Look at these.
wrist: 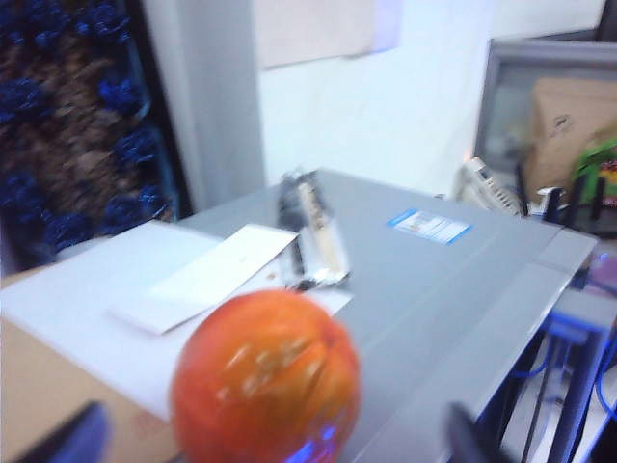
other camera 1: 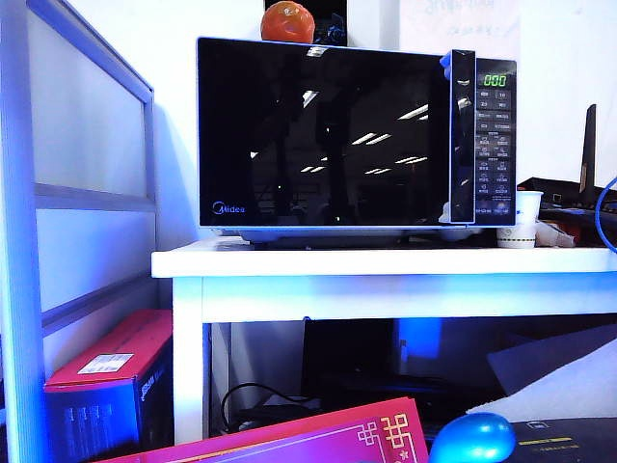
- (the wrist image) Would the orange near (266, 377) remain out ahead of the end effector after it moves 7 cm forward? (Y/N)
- N
